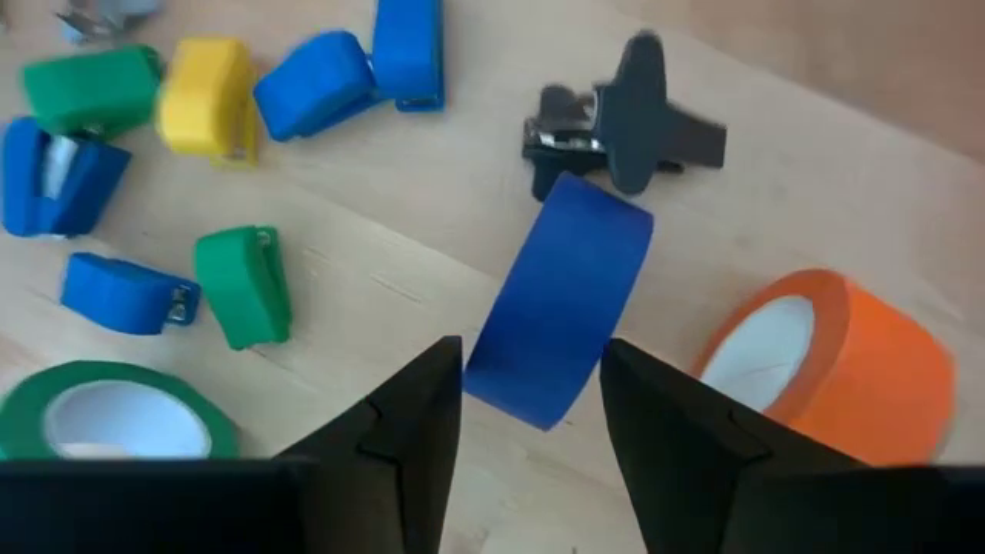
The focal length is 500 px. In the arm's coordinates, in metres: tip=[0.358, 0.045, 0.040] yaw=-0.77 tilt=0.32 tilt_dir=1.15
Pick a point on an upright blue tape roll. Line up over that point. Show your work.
Upright blue tape roll: at (556, 300)
Going straight down, the gripper lands at: (539, 361)
Error right in the picture ~ 0.004 m
Error up in the picture ~ 0.015 m
Picture right, in the arm's axes = (cos(yaw), sin(yaw)) = (cos(-0.77), sin(-0.77)) = (0.718, -0.696)
Picture up, in the arm's axes = (-sin(yaw), cos(yaw)) = (0.696, 0.718)
Move = error right * picture right + error up * picture up = 0.004 * (0.718, -0.696) + 0.015 * (0.696, 0.718) = (0.013, 0.008) m
Goal = tip + move = (0.358, 0.045) + (0.013, 0.008) = (0.371, 0.053) m
Length of the move = sqrt(0.013**2 + 0.008**2) = 0.015 m
Lined up before moving (within 0.02 m)? 0.015 < 0.02, so yes
